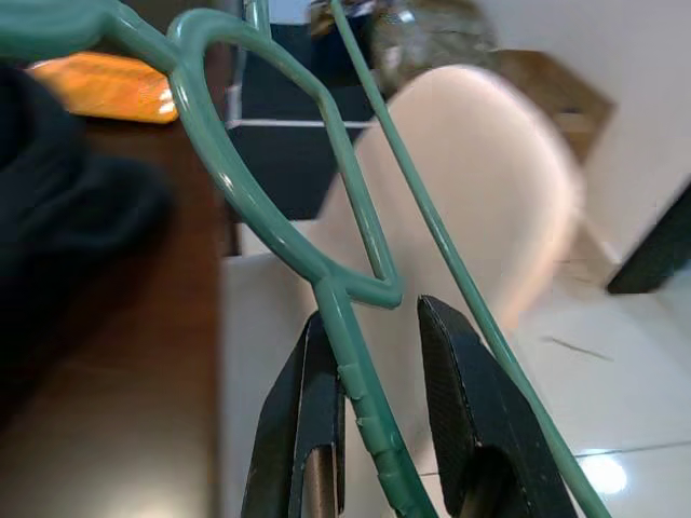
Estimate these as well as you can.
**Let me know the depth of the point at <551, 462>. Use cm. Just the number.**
6.6

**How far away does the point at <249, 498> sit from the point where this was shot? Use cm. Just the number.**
6.4

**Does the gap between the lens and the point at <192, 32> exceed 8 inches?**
no

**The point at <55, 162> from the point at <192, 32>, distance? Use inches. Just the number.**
7.1

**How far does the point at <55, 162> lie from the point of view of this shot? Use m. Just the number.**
0.227

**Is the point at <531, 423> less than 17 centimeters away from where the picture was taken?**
yes

